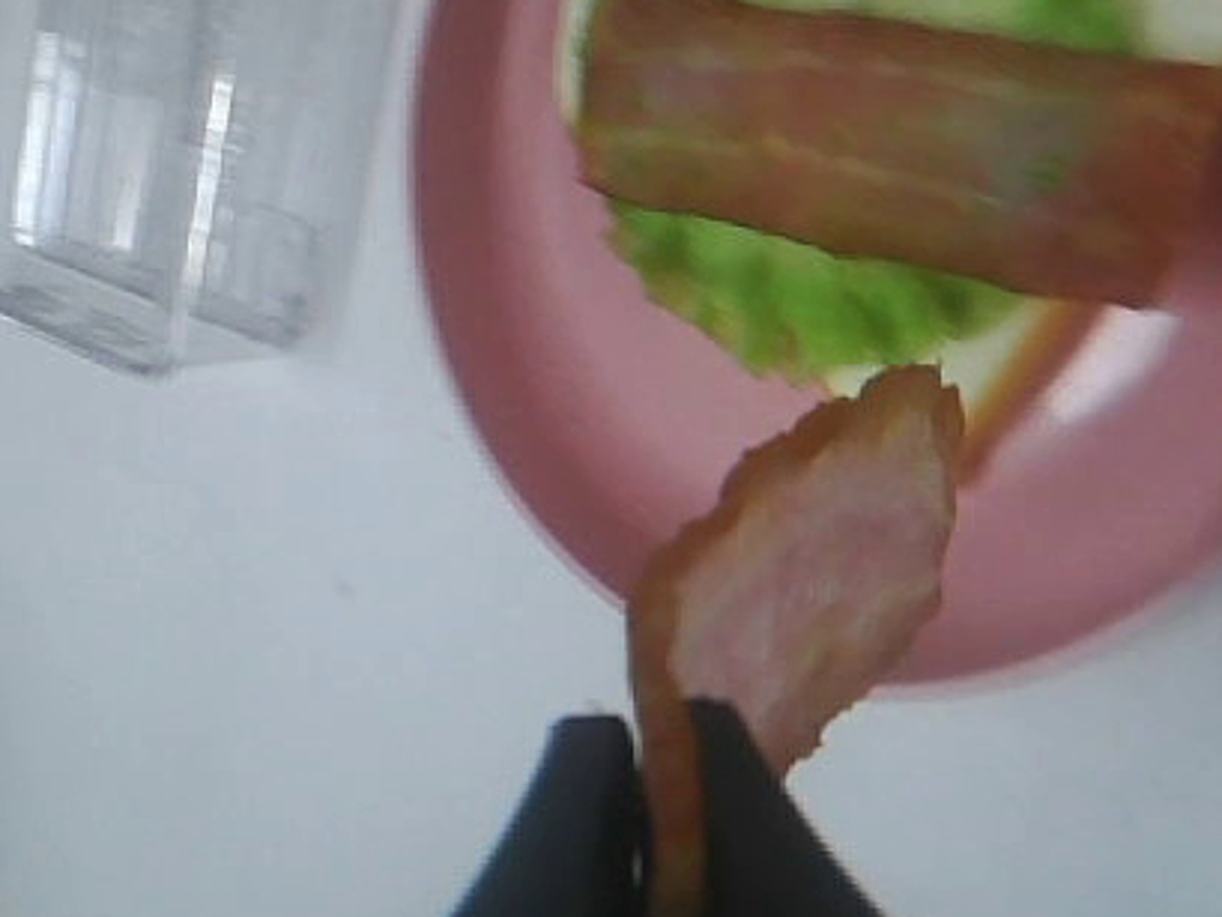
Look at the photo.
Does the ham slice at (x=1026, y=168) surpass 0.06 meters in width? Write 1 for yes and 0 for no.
0
